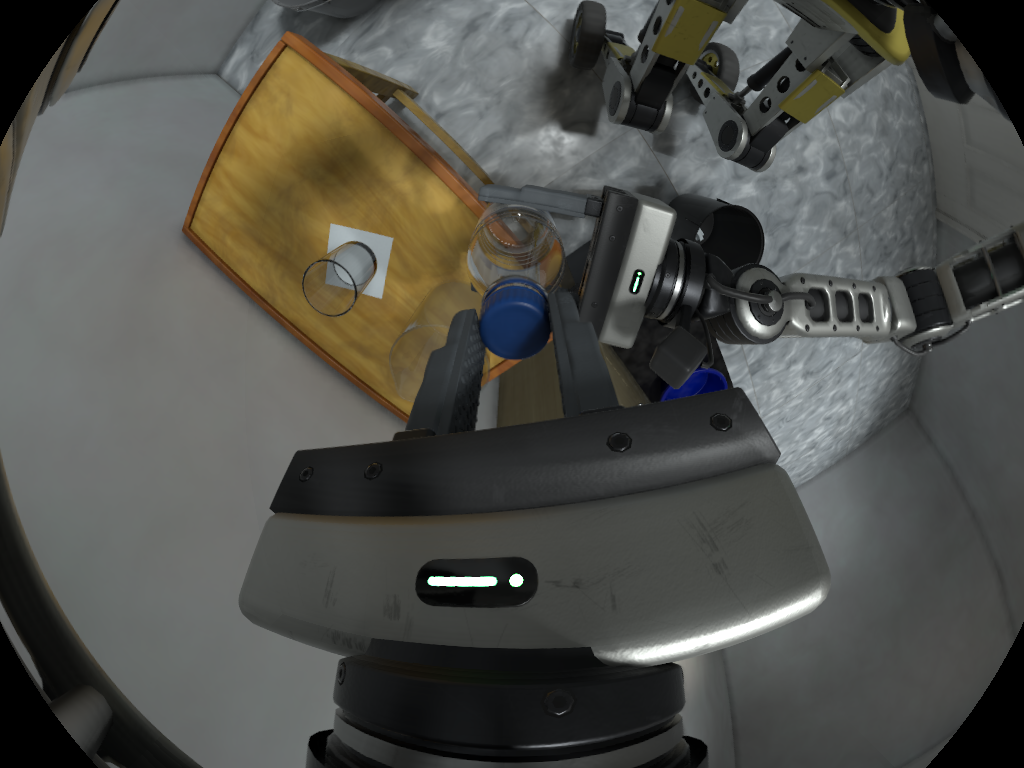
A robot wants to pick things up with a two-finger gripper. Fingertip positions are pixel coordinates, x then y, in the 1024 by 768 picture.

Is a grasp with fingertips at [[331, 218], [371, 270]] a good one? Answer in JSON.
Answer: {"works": false, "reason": "slips"}

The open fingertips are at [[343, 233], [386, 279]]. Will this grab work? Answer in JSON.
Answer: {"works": false, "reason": "slips"}

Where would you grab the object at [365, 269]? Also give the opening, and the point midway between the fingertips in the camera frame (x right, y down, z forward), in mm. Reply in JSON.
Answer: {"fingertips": [[335, 240], [372, 292]], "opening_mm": 86, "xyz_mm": [-201, -149, 383]}

